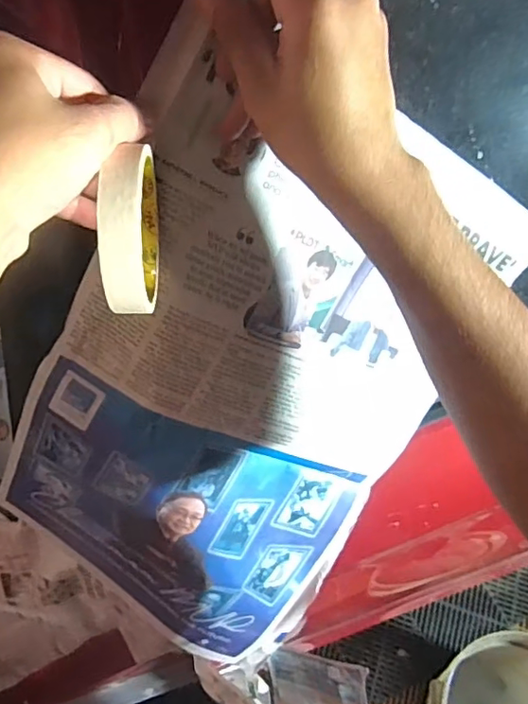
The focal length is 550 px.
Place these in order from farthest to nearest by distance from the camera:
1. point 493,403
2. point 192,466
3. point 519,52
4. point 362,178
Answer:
point 192,466 > point 519,52 > point 493,403 > point 362,178

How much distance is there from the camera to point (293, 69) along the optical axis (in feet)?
0.832

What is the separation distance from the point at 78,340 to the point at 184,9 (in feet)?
0.714

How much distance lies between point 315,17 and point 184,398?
10.13 inches

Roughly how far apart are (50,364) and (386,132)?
0.922 ft

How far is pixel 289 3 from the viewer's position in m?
0.244

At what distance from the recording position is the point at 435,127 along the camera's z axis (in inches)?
14.68

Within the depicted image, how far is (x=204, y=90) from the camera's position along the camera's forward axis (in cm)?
31.1

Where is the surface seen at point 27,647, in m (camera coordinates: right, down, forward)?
(-0.414, 0.519, 0.969)

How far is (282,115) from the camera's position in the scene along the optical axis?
0.885 ft

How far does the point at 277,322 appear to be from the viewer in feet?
1.304

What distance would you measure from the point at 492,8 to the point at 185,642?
0.618 m

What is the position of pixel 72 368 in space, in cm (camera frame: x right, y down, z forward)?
(-14.0, 1.2, 40.2)

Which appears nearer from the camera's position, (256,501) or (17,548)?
(256,501)

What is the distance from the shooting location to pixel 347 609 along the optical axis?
119.5cm

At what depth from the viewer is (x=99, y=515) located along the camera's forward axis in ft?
1.685

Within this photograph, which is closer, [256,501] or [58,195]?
[58,195]

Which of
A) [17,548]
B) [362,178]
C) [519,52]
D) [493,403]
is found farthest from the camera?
[17,548]

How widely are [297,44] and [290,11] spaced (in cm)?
1.4

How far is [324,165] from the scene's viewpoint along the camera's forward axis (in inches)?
10.75

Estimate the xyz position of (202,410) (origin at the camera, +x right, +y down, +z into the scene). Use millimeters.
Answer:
(-46, 44, 415)

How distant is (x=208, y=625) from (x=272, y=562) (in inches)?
4.32

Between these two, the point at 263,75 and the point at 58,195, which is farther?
the point at 263,75
